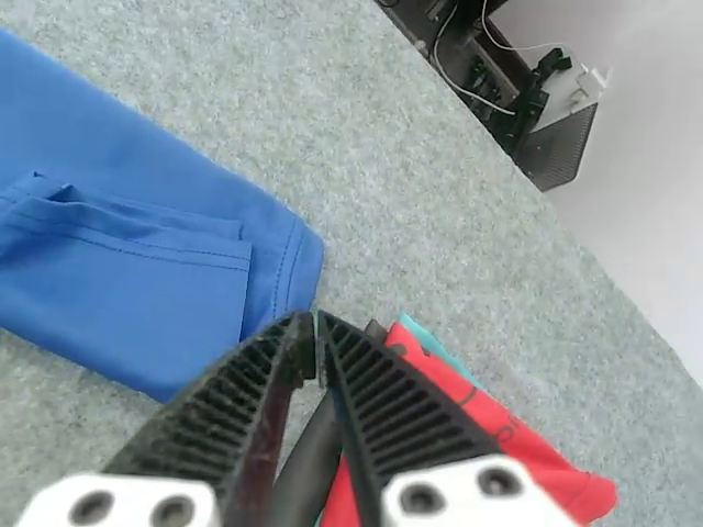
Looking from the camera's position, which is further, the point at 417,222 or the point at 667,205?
the point at 667,205

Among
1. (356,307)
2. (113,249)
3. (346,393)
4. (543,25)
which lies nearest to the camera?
(346,393)

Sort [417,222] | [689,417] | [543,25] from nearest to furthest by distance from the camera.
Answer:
[417,222] → [689,417] → [543,25]

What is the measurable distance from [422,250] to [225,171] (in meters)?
0.147

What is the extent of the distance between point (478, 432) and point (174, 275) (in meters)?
0.202

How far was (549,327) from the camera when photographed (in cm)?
40.5

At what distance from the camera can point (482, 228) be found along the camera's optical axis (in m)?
0.390

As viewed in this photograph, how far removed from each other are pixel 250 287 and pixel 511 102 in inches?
51.52

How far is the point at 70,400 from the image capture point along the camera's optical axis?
220mm

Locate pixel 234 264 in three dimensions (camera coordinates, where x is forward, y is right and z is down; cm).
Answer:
(27.2, -6.1, 0.4)

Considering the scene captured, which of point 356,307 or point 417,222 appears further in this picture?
point 417,222

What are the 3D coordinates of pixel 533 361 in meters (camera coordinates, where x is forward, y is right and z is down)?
(0.386, 0.144, 0.080)

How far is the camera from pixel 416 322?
334mm

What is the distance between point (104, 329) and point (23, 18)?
0.161 m

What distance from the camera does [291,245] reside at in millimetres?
294

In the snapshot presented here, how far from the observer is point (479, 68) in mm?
1467

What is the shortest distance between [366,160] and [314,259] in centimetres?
8.8

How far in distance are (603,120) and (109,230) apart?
1.079 m

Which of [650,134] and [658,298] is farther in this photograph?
[650,134]

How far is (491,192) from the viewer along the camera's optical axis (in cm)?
40.6

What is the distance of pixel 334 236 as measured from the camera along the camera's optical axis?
1.032ft

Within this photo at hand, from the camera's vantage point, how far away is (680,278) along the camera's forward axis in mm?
717

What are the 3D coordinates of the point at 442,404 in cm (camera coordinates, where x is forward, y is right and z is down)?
(9.5, 1.8, 2.8)
